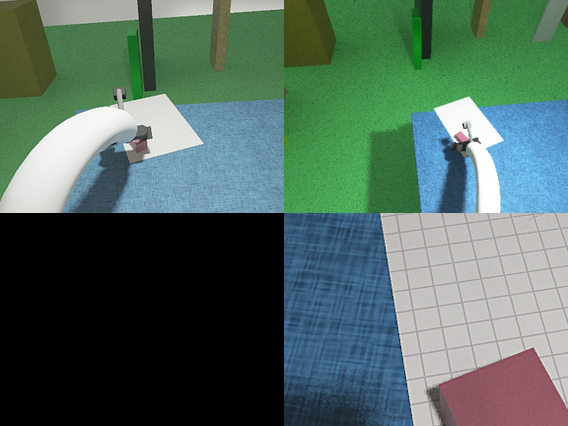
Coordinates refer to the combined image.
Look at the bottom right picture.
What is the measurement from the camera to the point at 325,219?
0.26 metres

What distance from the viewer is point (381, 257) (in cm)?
25.0

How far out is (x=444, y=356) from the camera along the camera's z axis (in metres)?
0.22

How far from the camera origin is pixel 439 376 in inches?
8.46

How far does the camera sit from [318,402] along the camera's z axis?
0.21 metres

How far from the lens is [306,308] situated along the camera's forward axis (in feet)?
0.78

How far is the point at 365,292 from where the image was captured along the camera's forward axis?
0.789 feet
